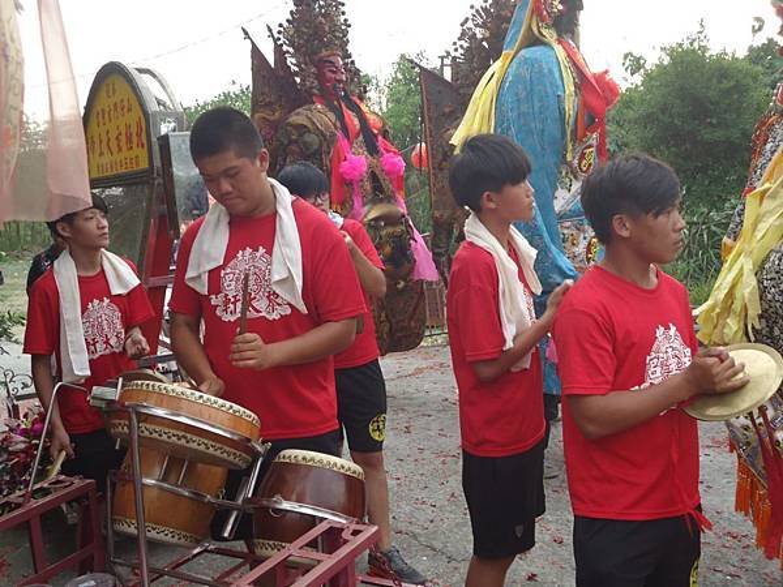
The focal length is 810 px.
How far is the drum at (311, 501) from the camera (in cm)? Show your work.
Edges: (253, 509), (366, 509)
Physical size ≈ 27.7 cm
Size in pixels = 366 - 253 = 113 px
Distance = focal length * physical size / size in pixels = 810 * 27.7 / 113 = 198.6 cm
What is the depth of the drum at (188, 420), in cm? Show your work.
Edges: (117, 400), (259, 446)
Physical size ≈ 34.2 cm
Size in pixels = sqrt((259 - 117)^2 + (446 - 400)^2) = 149 px
Distance = focal length * physical size / size in pixels = 810 * 34.2 / 149 = 185.9 cm
